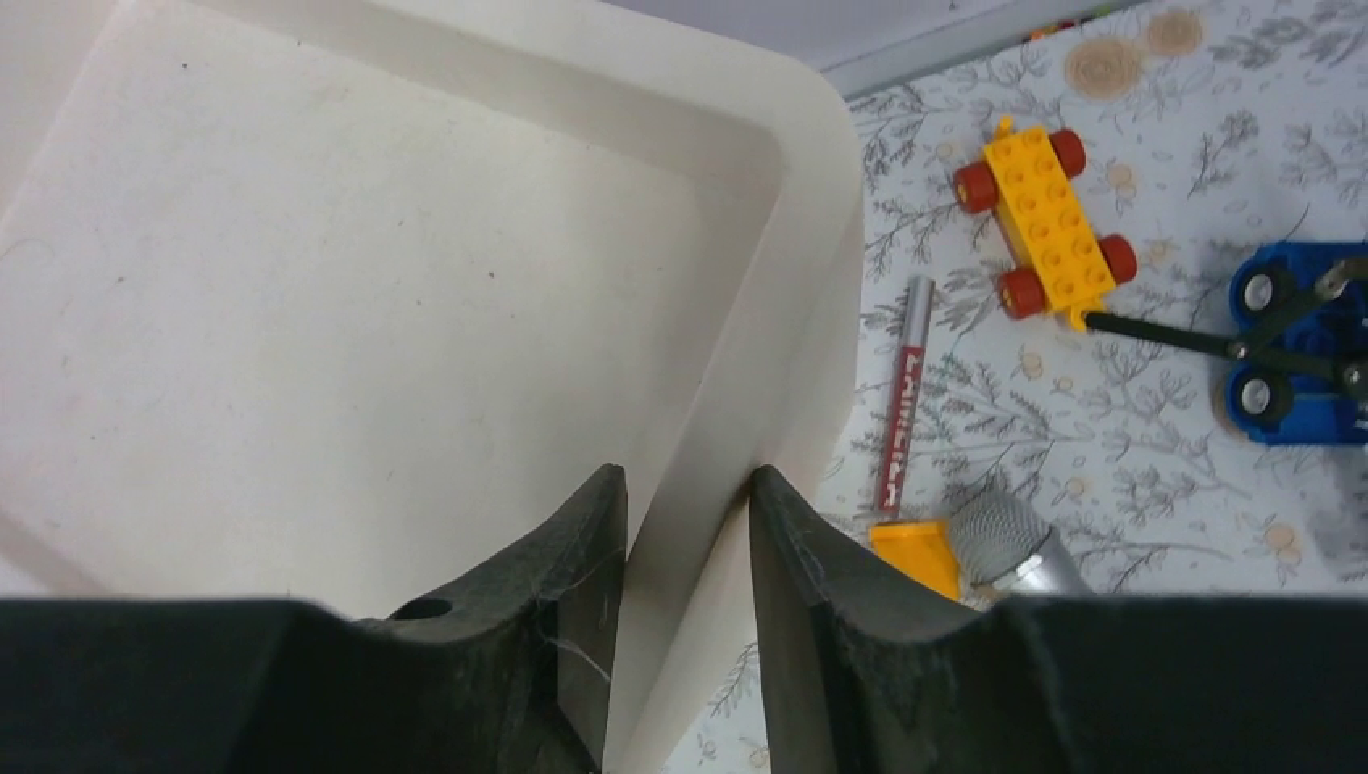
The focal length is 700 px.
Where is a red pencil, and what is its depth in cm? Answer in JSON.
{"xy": [904, 395], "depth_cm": 38.3}
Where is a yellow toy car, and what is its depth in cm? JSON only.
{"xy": [1041, 218], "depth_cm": 35.7}
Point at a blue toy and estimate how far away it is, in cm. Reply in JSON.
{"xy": [1299, 347], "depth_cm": 31.8}
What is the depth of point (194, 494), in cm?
19.4
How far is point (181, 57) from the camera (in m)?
0.220
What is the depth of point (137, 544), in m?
0.194
